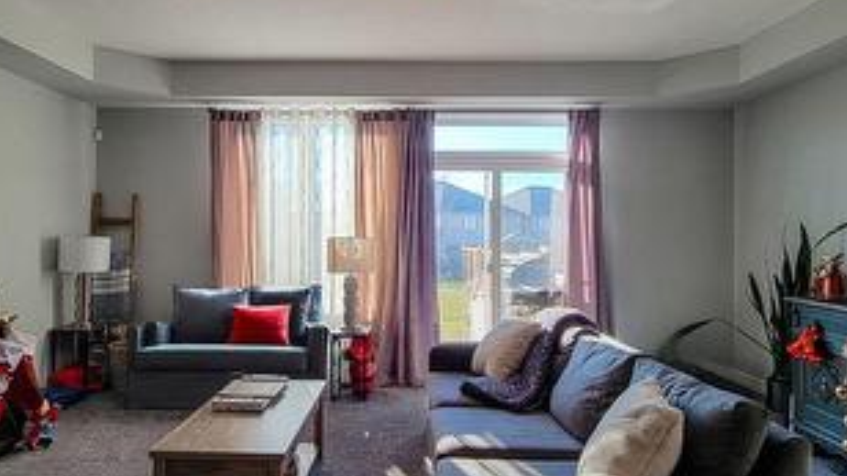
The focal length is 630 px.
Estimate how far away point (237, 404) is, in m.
2.957
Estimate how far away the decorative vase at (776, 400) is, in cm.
414.1
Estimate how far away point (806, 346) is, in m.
3.576
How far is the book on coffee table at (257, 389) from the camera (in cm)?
326.1
